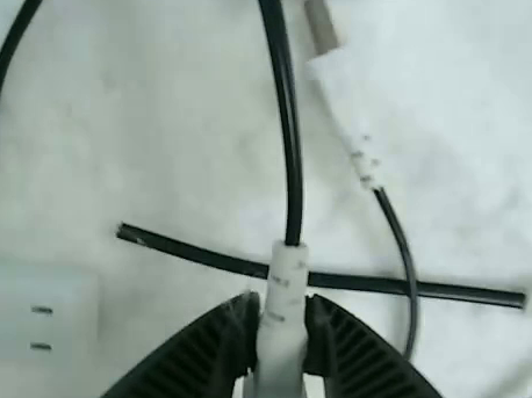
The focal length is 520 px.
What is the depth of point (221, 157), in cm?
16.0
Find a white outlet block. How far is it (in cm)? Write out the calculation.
Position in the image: (9, 311)
Edges: (9, 360), (12, 266)
Size in pixels = √((12 - 9)² + (360 - 266)²) = 94 px
Real size ≈ 2.9 cm
Depth = focal length · real size / size in pixels = 520 · 2.9 / 94 = 16.0 cm
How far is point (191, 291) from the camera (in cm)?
17.1
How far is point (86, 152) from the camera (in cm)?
16.1
